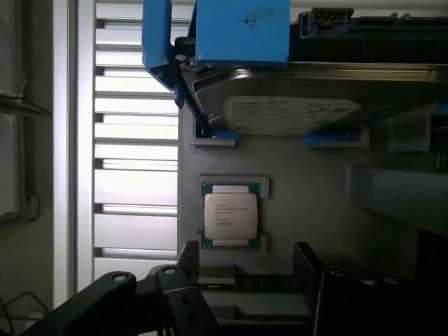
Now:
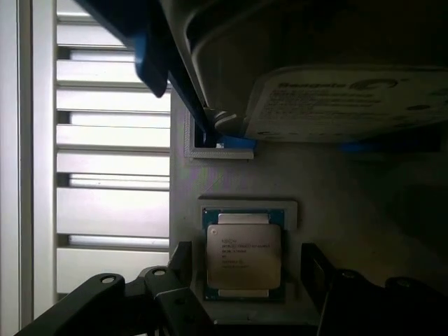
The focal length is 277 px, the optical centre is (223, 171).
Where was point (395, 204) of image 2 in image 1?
[340, 179]
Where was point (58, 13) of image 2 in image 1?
[96, 42]
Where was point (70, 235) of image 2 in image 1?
[103, 204]
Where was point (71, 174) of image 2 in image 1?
[104, 160]
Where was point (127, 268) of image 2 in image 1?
[145, 230]
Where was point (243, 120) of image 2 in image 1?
[224, 120]
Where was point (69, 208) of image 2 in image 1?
[103, 184]
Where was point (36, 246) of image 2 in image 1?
[79, 212]
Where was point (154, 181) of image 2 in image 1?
[166, 164]
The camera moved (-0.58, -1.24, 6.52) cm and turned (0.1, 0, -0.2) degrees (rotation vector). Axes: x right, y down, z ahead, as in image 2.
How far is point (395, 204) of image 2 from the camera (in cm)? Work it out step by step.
Match in image 1: (340, 179)
Lens distortion: small
Without the rotation = (340, 179) rotated by (-0.1, 0, 0.2) degrees = (340, 180)
Shift in x = 340 − 395 = -55 px
Pixels from centre = 340 − 223 = 117 px
Depth = (focal length × move right − pixels from centre × move ahead) / shift = (277 × (-0.58) − 117 × 6.52) / (-55) = (-160.66 − 762.84) / (-55) = -923.5 / (-55) = 16.8 cm
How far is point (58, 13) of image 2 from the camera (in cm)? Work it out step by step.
Match in image 1: (96, 42)
Lens distortion: small
Without the rotation = (96, 42) rotated by (-0.1, 0, 0.2) degrees = (97, 42)
Shift in x = 97 − 58 = 39 px
Pixels from centre = 97 − 223 = -126 px
Depth = (focal length × move right − pixels from centre × move ahead) / shift = (277 × (-0.58) − (-126) × 6.52) / 39 = (-160.66 − (-821.52)) / 39 = 660.86 / 39 = 16.9 cm
